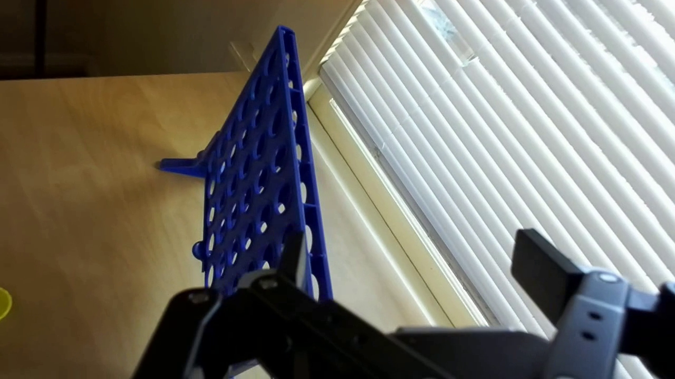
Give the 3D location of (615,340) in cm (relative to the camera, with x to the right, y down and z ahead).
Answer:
(5.9, 3.2, 8.3)

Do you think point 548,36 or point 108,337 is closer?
point 108,337

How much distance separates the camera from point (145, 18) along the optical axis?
1.020 metres

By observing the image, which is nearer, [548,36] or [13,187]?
[13,187]

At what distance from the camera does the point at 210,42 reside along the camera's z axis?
0.855 m

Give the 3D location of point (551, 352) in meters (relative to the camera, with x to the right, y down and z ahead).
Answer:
(0.042, 0.032, 0.077)

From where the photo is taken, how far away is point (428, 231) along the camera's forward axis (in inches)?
24.94

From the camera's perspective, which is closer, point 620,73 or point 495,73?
point 620,73

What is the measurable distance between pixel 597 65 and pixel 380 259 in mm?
395

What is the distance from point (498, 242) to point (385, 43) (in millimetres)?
350

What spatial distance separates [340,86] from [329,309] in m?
0.624

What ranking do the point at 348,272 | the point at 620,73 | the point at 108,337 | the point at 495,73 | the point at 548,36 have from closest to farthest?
1. the point at 108,337
2. the point at 620,73
3. the point at 548,36
4. the point at 495,73
5. the point at 348,272

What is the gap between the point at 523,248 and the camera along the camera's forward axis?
151mm

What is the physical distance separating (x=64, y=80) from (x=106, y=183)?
0.153 metres

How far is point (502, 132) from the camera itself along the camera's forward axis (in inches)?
20.87

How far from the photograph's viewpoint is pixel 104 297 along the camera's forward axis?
0.386m

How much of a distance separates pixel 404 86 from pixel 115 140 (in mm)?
413

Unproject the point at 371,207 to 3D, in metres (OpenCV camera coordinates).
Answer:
(0.056, 0.028, 0.696)

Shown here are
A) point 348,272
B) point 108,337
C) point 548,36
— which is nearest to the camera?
point 108,337

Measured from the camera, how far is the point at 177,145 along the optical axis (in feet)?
1.734

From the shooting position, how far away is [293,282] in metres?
0.117

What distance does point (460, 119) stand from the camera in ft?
1.843

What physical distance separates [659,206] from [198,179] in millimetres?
552
